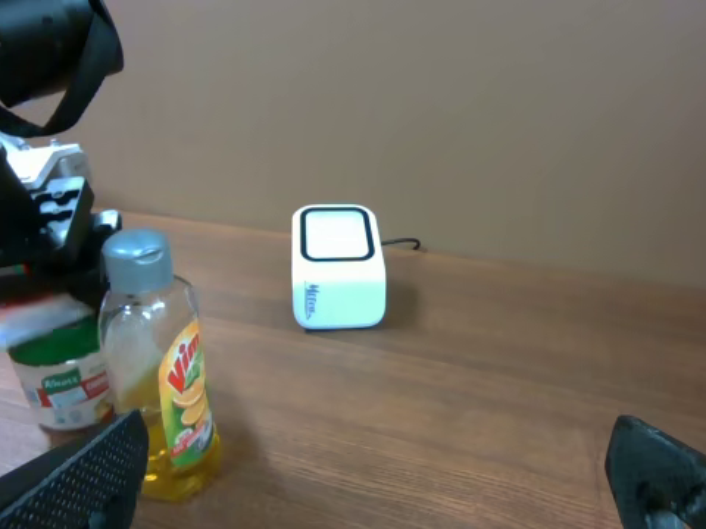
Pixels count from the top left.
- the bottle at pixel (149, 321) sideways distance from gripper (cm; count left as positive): 11.8
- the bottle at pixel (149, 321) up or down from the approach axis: down
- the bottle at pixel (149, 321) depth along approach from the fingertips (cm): 13.7
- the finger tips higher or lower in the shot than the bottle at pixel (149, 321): lower
